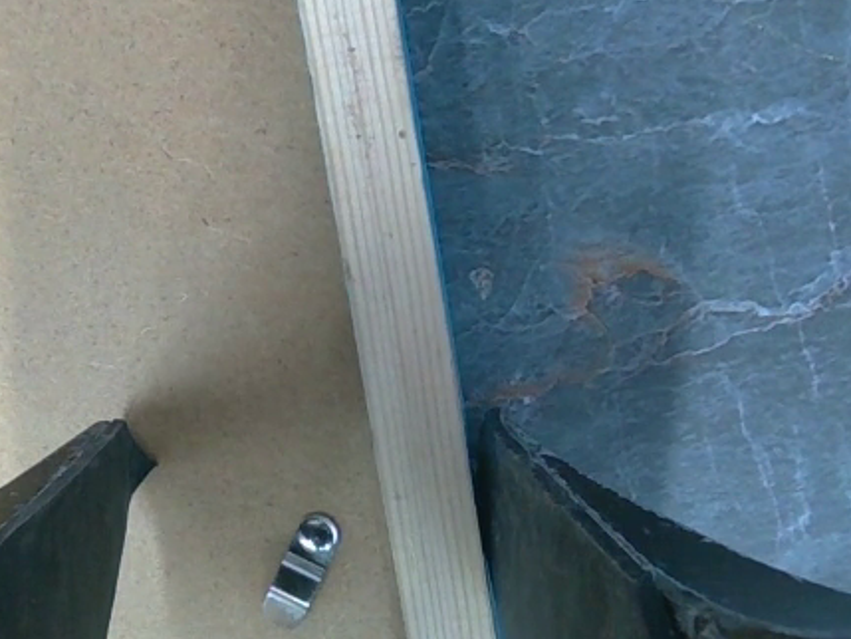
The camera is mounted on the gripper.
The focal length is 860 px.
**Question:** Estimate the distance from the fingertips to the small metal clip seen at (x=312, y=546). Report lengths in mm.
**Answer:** ~21 millimeters.

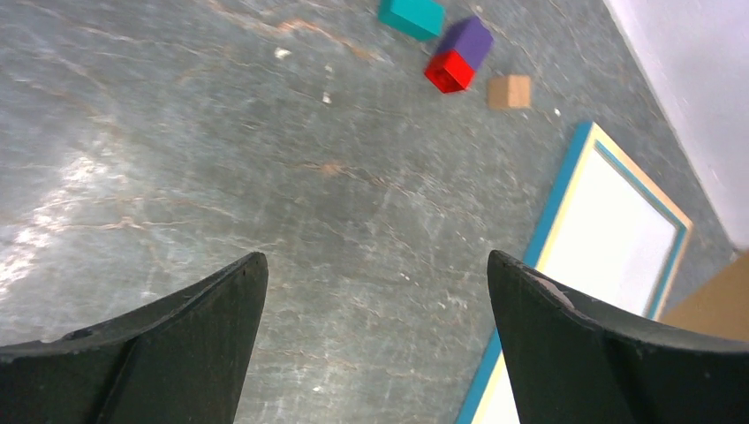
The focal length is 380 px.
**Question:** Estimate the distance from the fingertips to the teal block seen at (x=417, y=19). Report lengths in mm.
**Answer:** ~242 millimeters.

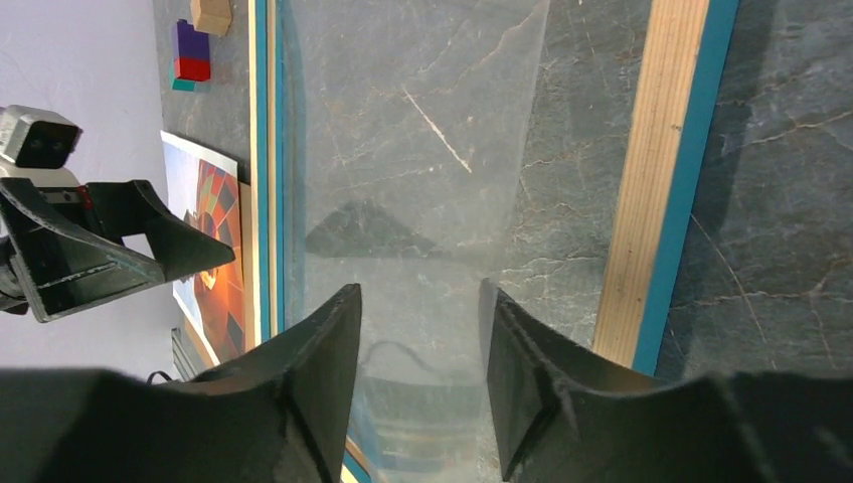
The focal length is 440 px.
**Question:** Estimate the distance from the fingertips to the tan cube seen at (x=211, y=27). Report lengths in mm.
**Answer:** ~428 millimeters.

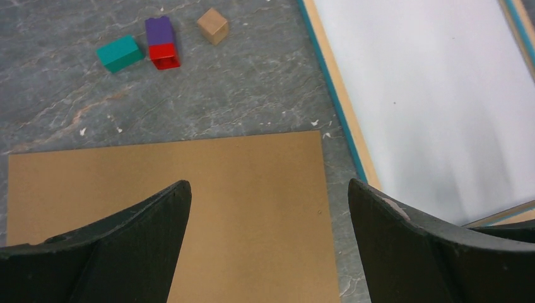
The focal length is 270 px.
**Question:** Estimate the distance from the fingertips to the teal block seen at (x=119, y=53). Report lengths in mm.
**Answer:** ~322 millimeters.

